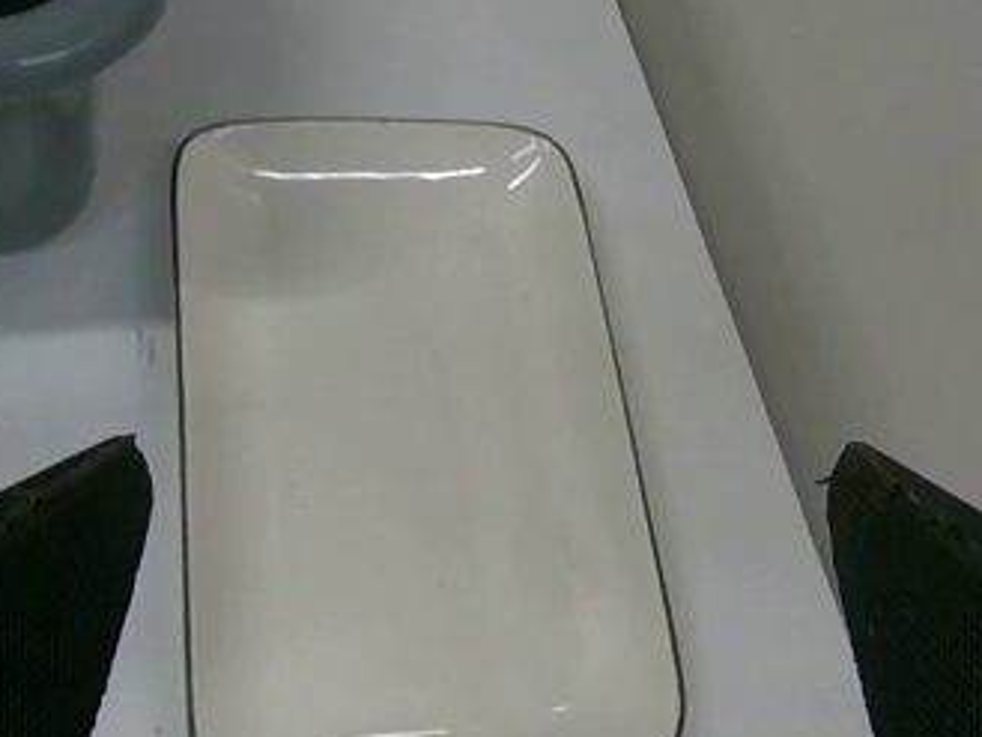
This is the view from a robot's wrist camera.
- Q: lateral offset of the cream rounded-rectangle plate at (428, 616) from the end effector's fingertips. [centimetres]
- 3.0 cm left
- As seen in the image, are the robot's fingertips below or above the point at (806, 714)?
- above
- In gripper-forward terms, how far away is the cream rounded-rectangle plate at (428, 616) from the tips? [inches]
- 3.8 in
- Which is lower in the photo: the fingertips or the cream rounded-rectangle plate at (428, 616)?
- the cream rounded-rectangle plate at (428, 616)
